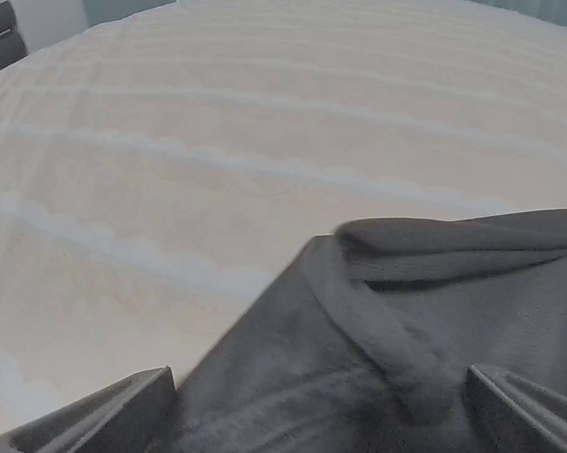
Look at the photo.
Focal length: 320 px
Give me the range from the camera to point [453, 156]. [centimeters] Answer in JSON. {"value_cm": 17.3}
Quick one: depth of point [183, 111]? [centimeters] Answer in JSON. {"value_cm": 22.6}
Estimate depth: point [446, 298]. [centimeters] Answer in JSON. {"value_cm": 10.9}
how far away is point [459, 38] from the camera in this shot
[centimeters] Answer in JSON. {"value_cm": 37.5}
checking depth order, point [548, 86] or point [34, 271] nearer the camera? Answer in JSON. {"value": "point [34, 271]"}
